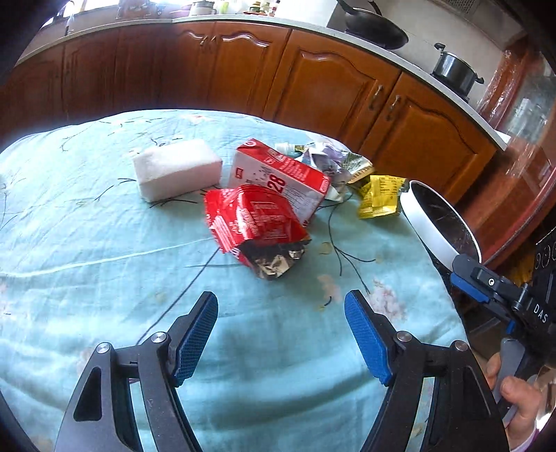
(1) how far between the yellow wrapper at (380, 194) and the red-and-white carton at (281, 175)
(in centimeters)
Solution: about 12.5 cm
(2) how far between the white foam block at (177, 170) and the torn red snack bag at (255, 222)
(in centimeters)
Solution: about 9.8 cm
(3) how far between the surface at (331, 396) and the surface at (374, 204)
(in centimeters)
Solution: about 20.1 cm
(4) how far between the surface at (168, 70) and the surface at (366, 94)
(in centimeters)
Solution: about 118.0 cm
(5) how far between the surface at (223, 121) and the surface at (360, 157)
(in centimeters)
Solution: about 22.8 cm
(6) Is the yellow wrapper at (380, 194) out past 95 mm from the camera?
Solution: yes
